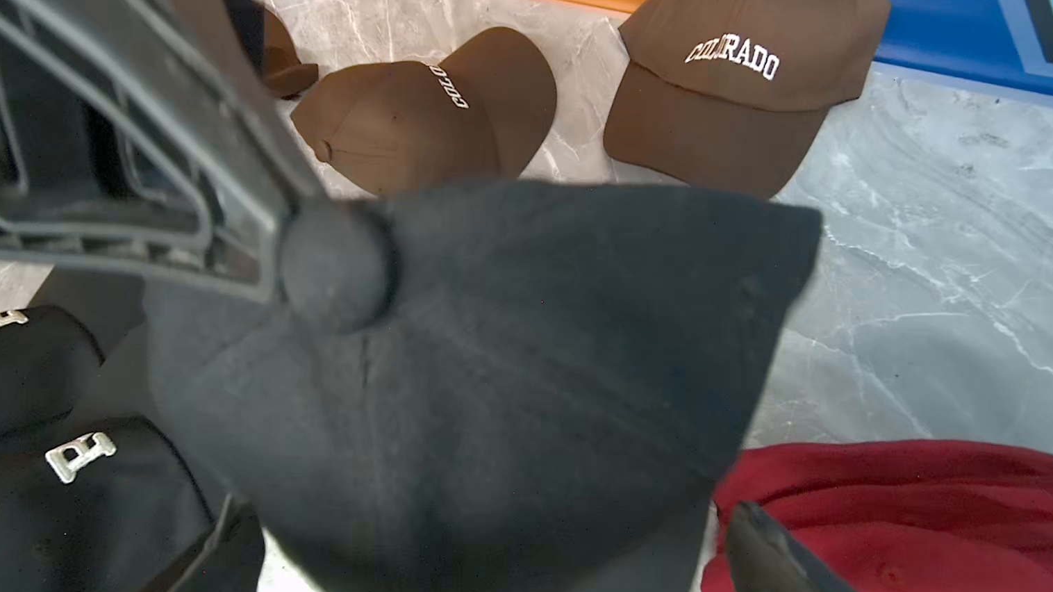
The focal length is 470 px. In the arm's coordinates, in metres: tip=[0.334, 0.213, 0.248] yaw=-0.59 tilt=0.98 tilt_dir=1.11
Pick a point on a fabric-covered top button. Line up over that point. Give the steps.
Fabric-covered top button: pixel (336, 265)
Going straight down, the gripper lands at: (563, 538)
Error right in the image ≈ -0.009 m
Error up in the image ≈ 0.025 m
Image right, in the arm's axes = (cos(yaw), sin(yaw)) = (cos(-0.59), sin(-0.59)) = (0.831, -0.556)
Image up, in the arm's axes = (-sin(yaw), cos(yaw)) = (0.556, 0.831)
Move = error right * image right + error up * image up = -0.009 * (0.831, -0.556) + 0.025 * (0.556, 0.831) = (0.006, 0.026) m
Target = tip + move = (0.334, 0.213) + (0.006, 0.026) = (0.340, 0.239) m
Length of the move = sqrt(0.006^2 + 0.026^2) = 0.027 m
Lined up to begin with (within 0.02 m)? 0.027 >= 0.02, so no
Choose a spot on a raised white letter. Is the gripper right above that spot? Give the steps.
Raised white letter: pixel (79, 454)
Going straight down, the gripper lands at: (563, 538)
Error right in the image ≈ -0.304 m
Error up in the image ≈ 0.041 m
Image right, in the arm's axes = (cos(yaw), sin(yaw)) = (cos(-0.59), sin(-0.59)) = (0.831, -0.556)
Image up, in the arm's axes = (-sin(yaw), cos(yaw)) = (0.556, 0.831)
Move = error right * image right + error up * image up = -0.304 * (0.831, -0.556) + 0.041 * (0.556, 0.831) = (-0.230, 0.203) m
Target = tip + move = (0.334, 0.213) + (-0.230, 0.203) = (0.104, 0.416) m
Length of the move = sqrt((-0.230)^2 + 0.203^2) = 0.307 m
Lined up (within 0.02 m)? 0.307 >= 0.02, so no
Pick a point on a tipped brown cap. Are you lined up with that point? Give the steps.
Tipped brown cap: pixel (426, 115)
Going straight down, the gripper lands at: (563, 538)
Error right in the image ≈ -0.084 m
Error up in the image ≈ 0.270 m
Image right, in the arm's axes = (cos(yaw), sin(yaw)) = (cos(-0.59), sin(-0.59)) = (0.831, -0.556)
Image up, in the arm's axes = (-sin(yaw), cos(yaw)) = (0.556, 0.831)
Move = error right * image right + error up * image up = -0.084 * (0.831, -0.556) + 0.270 * (0.556, 0.831) = (0.080, 0.271) m
Target = tip + move = (0.334, 0.213) + (0.080, 0.271) = (0.414, 0.484) m
Length of the move = sqrt(0.080^2 + 0.271^2) = 0.283 m
Lined up (within 0.02 m)? 0.283 >= 0.02, so no
